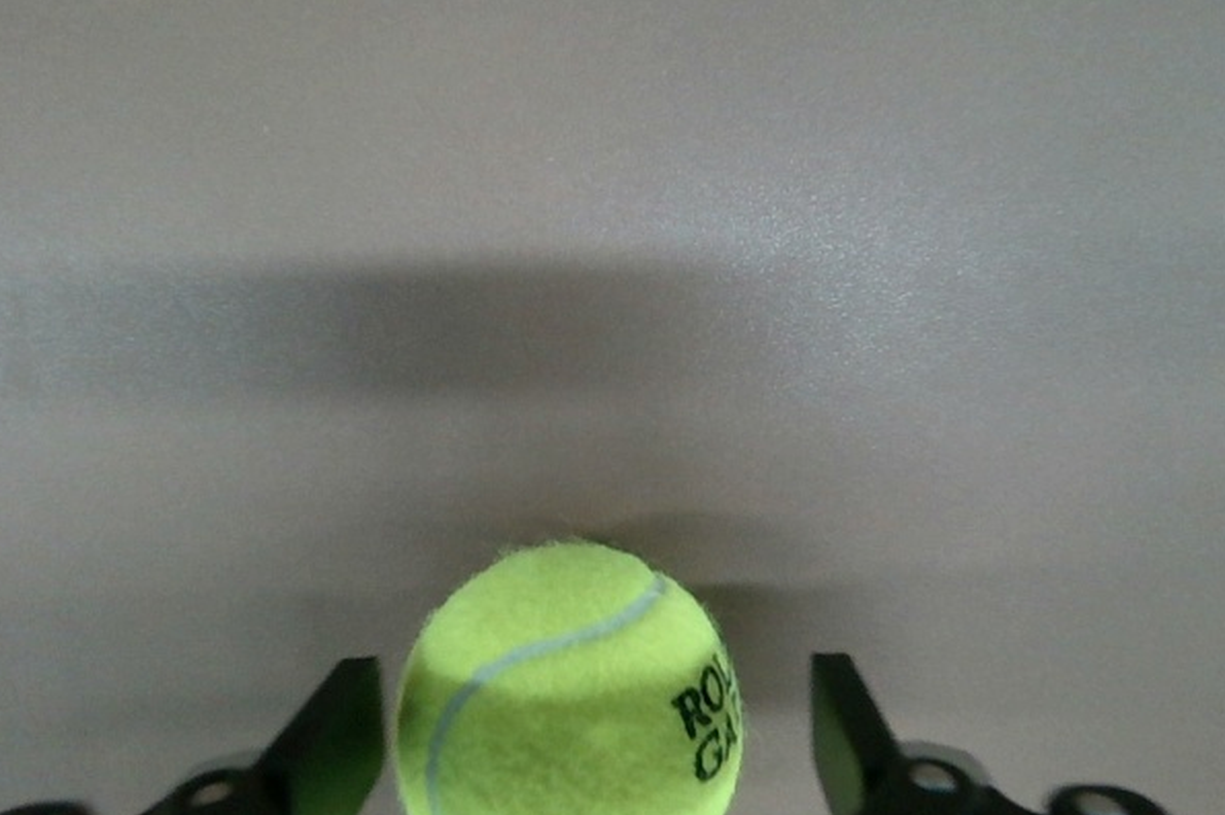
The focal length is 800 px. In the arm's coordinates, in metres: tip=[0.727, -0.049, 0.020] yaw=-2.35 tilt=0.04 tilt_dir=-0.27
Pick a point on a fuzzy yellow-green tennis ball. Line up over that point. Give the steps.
Fuzzy yellow-green tennis ball: at (571, 709)
Where the gripper would land: (596, 675)
Error right in the picture ≈ -0.002 m
Error up in the picture ≈ 0.006 m (measured parallel to the ground, though from here the point appears below the landing spot)
Picture right, in the arm's axes = (cos(yaw), sin(yaw)) = (cos(-2.35), sin(-2.35)) = (-0.703, -0.711)
Picture up, in the arm's axes = (-sin(yaw), cos(yaw)) = (0.711, -0.703)
Move = error right × picture right + error up × picture up = -0.002 × (-0.703, -0.711) + 0.006 × (0.711, -0.703) = (0.006, -0.003) m
Goal = tip + move = (0.727, -0.049) + (0.006, -0.003) = (0.733, -0.052) m
Length of the move = √(0.006² + (-0.003)²) = 0.007 m
Lined up to begin with (within 0.02 m)? 0.007 < 0.02, so yes
